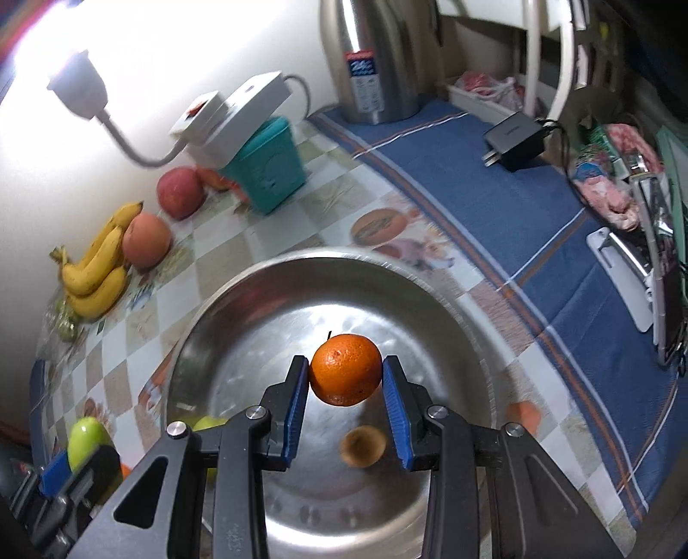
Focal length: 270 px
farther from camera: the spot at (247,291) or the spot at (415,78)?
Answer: The spot at (415,78).
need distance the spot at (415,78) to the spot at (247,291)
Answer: 36.4 centimeters.
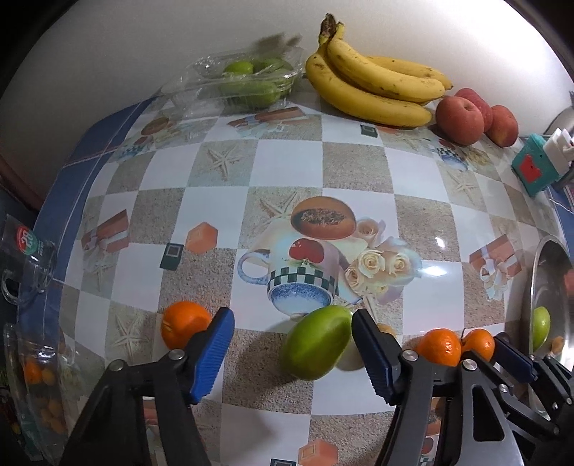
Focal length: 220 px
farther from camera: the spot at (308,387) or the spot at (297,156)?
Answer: The spot at (297,156).
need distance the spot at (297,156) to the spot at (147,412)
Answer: 27.9 centimeters.
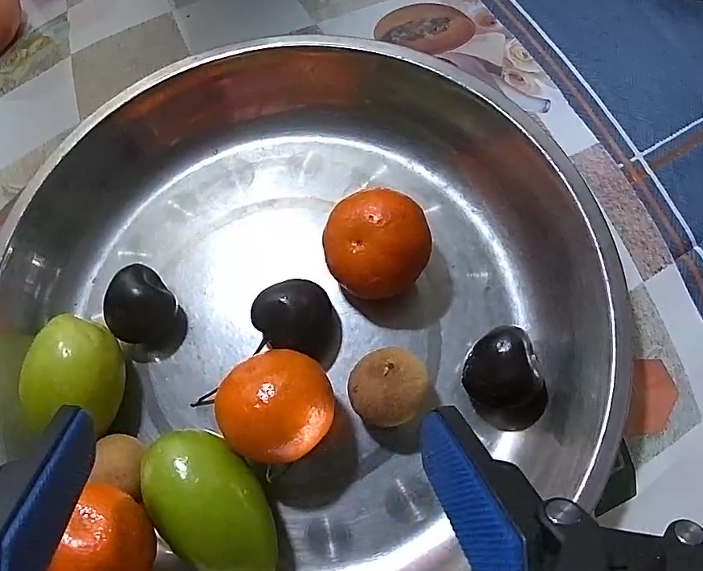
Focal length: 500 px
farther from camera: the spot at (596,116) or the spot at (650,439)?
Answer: The spot at (596,116).
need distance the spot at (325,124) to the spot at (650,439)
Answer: 18.1 centimeters.
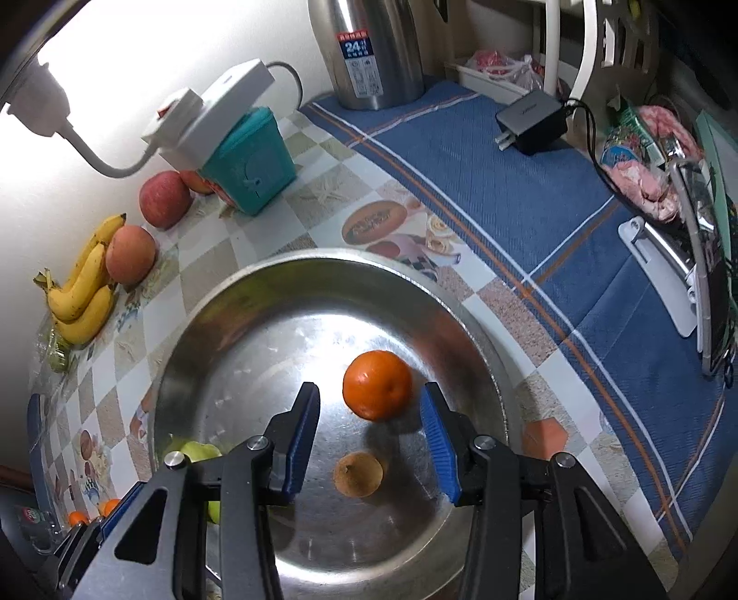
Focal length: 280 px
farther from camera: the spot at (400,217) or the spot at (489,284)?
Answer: The spot at (400,217).
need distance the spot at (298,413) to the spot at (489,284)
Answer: 14.0 centimeters.
